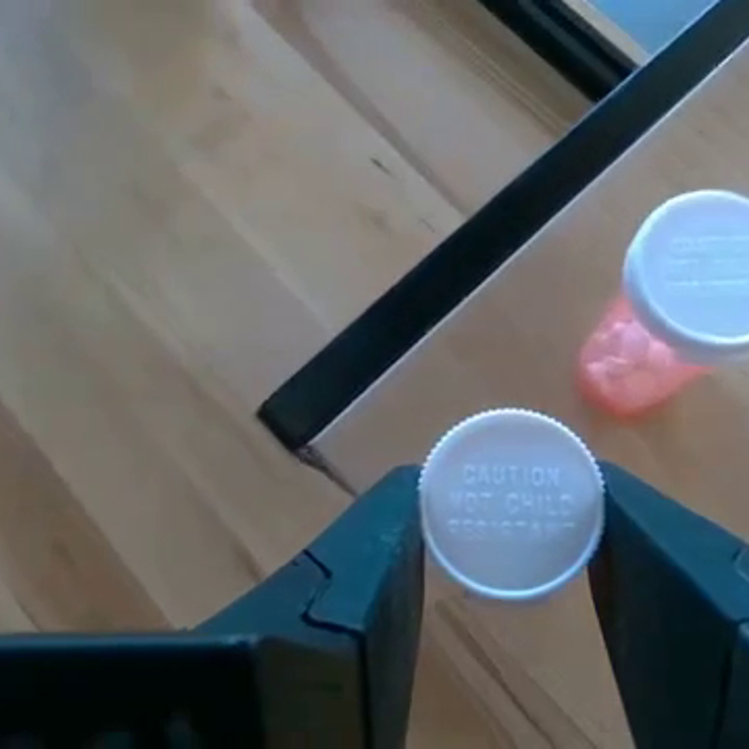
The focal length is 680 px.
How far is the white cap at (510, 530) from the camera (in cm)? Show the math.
Actual span: about 2.6 cm
Endpoints: (510, 410), (510, 598)
Apparent span = 598 - 410 = 188 px
Distance = focal length * actual span / apparent span = 680 * 2.6 / 188 = 9.4 cm
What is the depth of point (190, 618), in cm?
28.7
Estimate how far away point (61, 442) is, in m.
0.306
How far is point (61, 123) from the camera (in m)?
0.350
